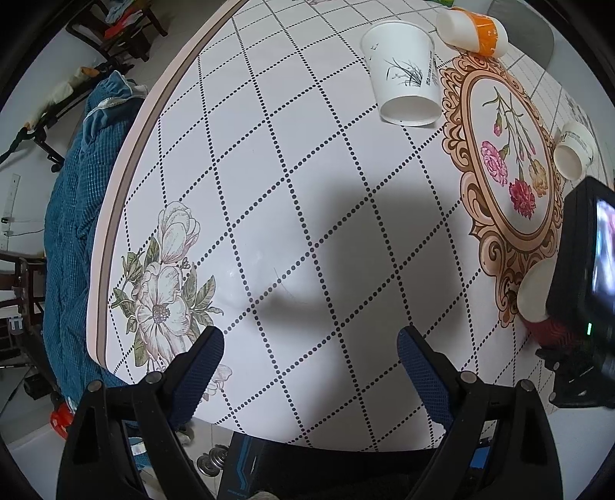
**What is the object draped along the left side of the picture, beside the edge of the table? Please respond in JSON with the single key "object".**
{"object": "blue cloth"}

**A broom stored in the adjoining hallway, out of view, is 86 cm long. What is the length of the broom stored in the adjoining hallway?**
The broom is 86 cm long.

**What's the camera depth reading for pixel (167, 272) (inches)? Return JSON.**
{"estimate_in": 7.2}

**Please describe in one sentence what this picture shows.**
The picture shows a pale table surface with a dotted diamond pattern and floral decorations, on which several paper cups stand or lie, viewed from above with two dark gripper fingers at the lower edge.

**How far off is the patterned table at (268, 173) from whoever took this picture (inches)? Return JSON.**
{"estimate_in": 7.1}

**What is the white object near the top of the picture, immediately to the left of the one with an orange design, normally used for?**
Holding drinks.

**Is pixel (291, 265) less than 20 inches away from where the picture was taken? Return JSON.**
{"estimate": true}

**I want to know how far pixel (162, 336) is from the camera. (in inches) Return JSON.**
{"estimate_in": 7.1}

